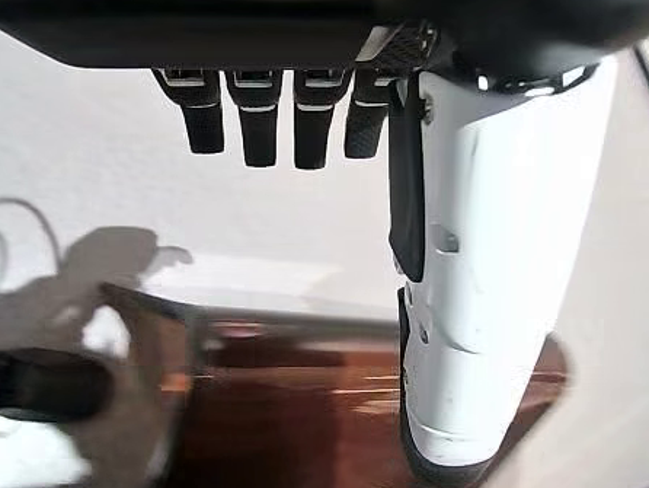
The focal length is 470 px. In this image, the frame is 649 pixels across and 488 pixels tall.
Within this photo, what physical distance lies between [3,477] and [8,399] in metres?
0.077

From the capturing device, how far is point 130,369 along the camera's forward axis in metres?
0.483

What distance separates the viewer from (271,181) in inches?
24.58

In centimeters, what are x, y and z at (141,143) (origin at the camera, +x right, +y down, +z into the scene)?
(-21.8, -11.9, 53.7)

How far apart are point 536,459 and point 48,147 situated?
84.3cm

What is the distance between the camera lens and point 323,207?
0.662 metres

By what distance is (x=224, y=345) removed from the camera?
194 mm

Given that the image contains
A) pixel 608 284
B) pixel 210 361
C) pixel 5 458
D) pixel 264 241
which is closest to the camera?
pixel 210 361

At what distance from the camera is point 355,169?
2.328 feet

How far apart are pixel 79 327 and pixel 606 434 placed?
92.6 cm

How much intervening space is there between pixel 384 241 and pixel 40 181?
1.509ft

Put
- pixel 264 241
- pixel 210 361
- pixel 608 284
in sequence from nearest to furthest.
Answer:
pixel 210 361, pixel 264 241, pixel 608 284

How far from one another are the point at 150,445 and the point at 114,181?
0.278m

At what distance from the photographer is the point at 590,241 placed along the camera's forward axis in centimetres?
105.9

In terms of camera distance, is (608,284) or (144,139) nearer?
(144,139)

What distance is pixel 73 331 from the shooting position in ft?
1.509

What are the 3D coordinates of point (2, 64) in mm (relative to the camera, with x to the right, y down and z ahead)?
(-348, -192, 467)

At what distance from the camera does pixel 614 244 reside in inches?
43.76

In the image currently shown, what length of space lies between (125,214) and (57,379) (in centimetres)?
18.1

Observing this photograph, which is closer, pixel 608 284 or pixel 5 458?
pixel 5 458

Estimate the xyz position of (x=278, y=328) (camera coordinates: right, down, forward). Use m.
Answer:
(-0.021, 0.037, 0.212)

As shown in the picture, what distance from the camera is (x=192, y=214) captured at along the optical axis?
55.4 centimetres
